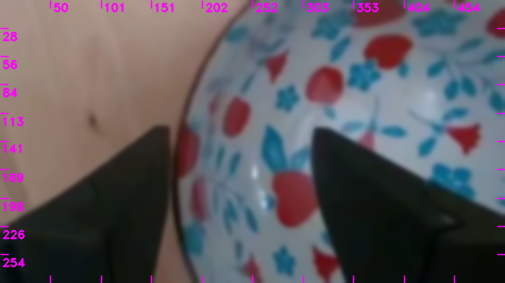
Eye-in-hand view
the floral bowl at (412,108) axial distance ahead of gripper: 0.042 m.
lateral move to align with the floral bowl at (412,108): 0.065 m right.
